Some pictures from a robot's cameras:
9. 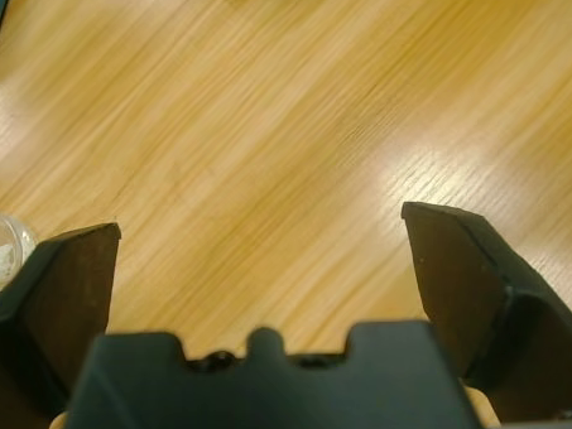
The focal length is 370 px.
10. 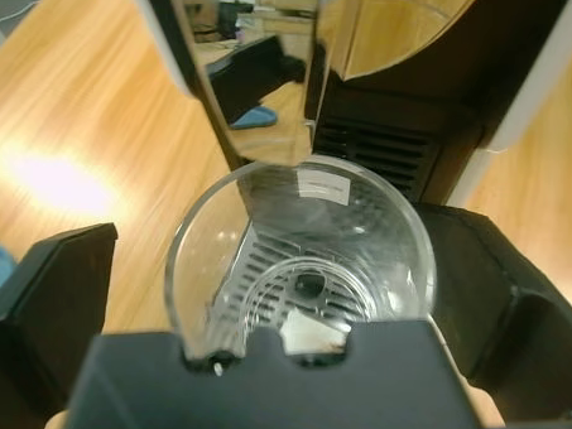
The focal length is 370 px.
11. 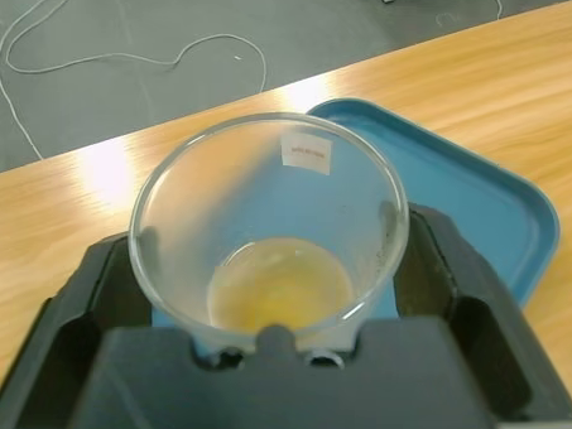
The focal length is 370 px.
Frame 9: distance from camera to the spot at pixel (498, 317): 3.1 in
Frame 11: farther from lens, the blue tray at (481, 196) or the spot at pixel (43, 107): the spot at pixel (43, 107)
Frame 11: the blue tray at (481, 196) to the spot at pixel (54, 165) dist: 11.5 in
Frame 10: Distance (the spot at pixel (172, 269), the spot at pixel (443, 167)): 3.3 in
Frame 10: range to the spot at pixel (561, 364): 2.5 in
